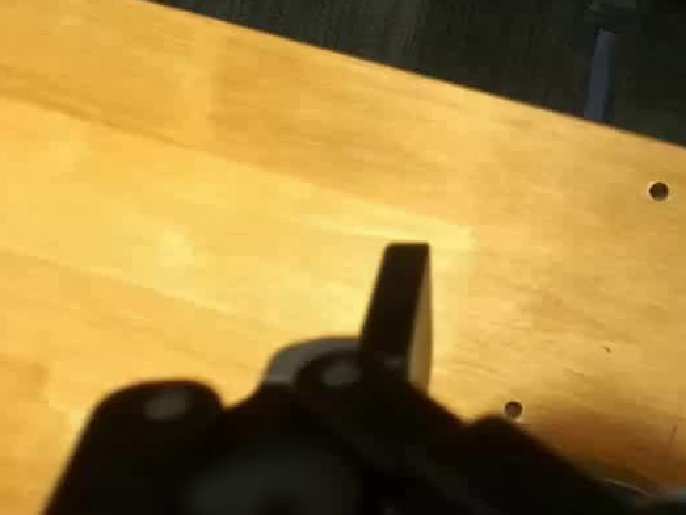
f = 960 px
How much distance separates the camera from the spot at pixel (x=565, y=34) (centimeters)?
121.7 centimeters
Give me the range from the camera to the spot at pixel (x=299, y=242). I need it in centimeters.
51.1 centimeters
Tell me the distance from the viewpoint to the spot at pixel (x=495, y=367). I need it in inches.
19.4 inches
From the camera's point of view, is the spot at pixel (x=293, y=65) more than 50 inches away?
no
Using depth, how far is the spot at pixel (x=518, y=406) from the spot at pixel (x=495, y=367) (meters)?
0.024 meters
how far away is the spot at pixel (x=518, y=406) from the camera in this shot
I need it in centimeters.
49.3 centimeters
